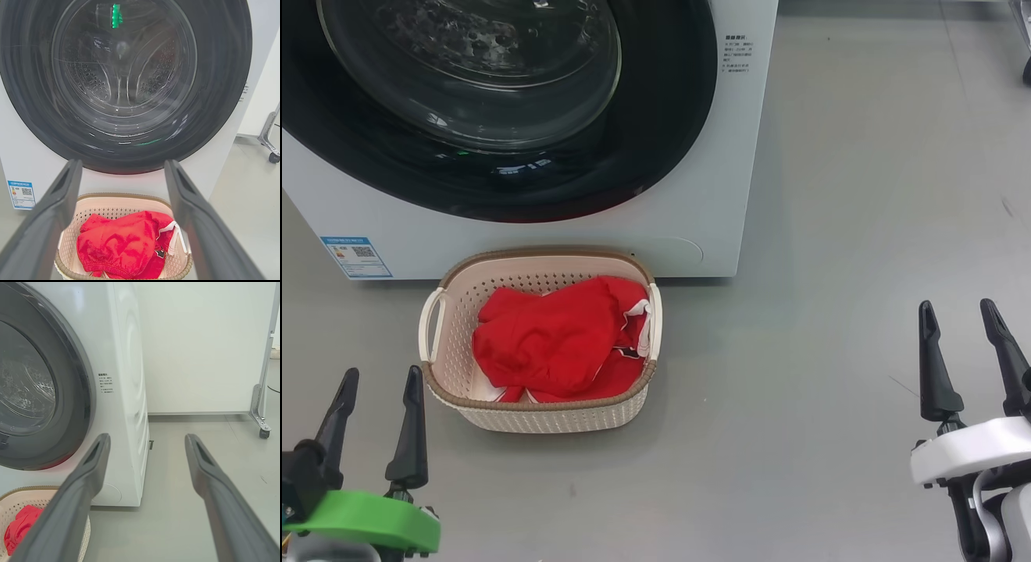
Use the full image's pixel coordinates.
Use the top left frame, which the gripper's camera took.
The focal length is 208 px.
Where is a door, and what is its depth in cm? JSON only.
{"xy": [123, 67], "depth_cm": 44.7}
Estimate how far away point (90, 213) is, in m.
0.555
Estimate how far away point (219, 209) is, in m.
0.760
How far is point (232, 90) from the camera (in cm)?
39.8
